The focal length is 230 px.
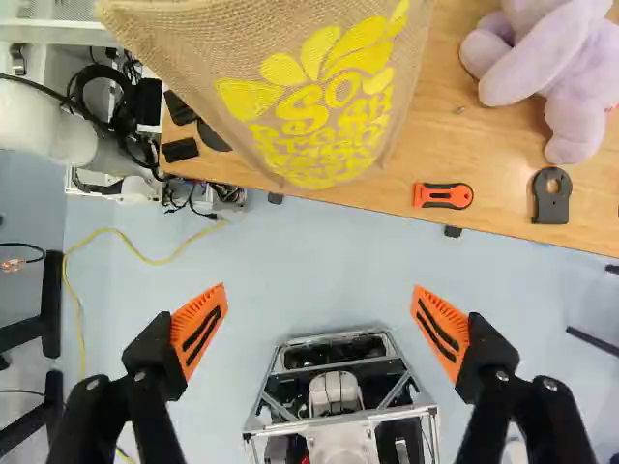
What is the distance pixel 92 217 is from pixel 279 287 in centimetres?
99.6

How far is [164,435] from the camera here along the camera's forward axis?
83mm

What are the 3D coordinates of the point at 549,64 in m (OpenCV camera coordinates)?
(0.318, -0.243, 0.300)

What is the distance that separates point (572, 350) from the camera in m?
1.185

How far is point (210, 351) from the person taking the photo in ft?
3.924

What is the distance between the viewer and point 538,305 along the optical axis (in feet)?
3.844

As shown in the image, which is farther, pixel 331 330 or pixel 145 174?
pixel 331 330

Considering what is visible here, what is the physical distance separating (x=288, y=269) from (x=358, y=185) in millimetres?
790

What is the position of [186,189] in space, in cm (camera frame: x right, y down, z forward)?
(-42.4, -16.7, 74.7)

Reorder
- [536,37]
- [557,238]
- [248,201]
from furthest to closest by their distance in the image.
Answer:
[248,201] → [557,238] → [536,37]

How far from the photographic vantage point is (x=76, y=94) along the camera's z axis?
21.85 inches

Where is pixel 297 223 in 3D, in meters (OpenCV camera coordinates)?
(-0.097, -0.086, 1.130)

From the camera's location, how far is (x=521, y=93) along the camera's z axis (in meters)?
0.350

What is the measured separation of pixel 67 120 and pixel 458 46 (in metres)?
0.770

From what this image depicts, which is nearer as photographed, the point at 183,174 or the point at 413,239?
the point at 183,174

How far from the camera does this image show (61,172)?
1.122 m

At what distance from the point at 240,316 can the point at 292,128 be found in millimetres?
1139

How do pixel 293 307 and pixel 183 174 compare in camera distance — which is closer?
pixel 183 174

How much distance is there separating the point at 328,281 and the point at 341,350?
329mm

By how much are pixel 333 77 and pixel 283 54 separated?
48 millimetres

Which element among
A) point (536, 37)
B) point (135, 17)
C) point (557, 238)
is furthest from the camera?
point (557, 238)

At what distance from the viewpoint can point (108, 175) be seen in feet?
2.023

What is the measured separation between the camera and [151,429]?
0.276 ft
